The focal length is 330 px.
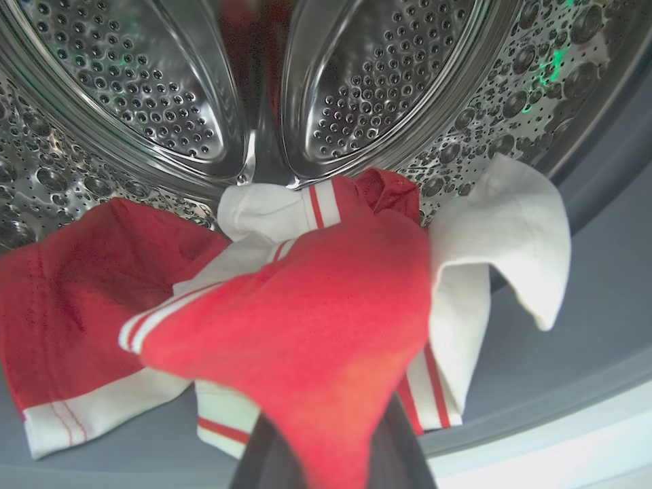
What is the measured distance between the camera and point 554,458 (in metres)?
0.146

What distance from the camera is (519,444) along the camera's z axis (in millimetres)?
151

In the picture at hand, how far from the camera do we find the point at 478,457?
15.9 cm

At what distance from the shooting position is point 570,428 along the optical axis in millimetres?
141

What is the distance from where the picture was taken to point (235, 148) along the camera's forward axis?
14.91 inches

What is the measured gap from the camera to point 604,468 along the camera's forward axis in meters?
0.140
